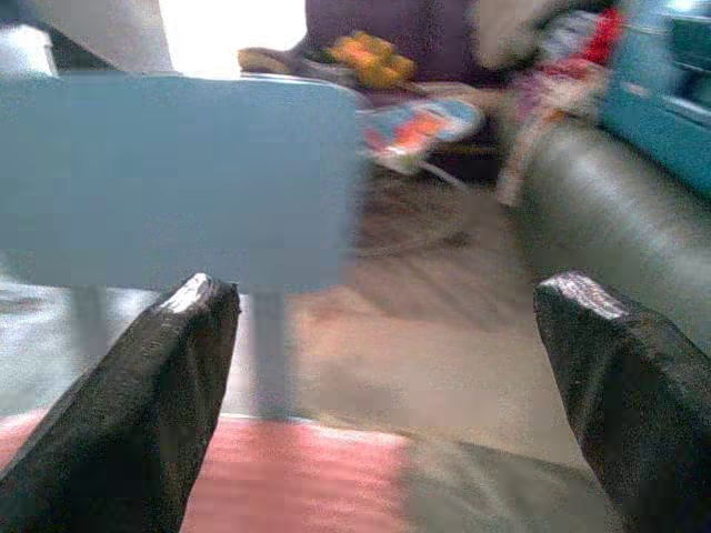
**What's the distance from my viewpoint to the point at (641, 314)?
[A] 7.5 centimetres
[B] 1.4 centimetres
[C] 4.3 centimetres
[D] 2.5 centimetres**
A

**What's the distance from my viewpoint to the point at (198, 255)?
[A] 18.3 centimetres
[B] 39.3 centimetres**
B

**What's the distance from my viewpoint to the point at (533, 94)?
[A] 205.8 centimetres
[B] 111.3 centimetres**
B

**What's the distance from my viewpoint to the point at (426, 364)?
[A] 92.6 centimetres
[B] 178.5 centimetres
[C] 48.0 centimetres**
A

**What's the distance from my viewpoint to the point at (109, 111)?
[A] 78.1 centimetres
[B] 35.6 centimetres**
B

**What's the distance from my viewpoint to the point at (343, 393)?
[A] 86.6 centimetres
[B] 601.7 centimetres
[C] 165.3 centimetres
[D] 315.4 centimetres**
A

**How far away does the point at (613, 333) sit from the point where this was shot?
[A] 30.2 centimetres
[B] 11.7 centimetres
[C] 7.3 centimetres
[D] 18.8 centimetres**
C

